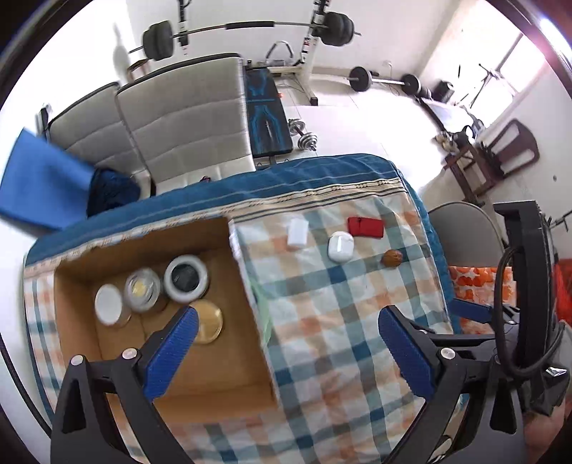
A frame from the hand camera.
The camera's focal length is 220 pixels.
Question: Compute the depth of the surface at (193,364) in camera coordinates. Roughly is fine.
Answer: It's about 0.30 m away.

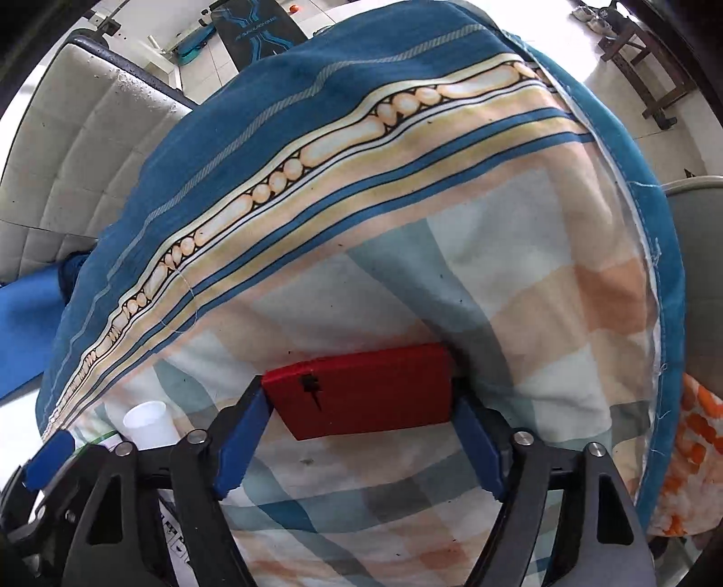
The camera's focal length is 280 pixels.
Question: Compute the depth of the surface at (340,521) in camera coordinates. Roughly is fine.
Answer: It's about 0.13 m away.

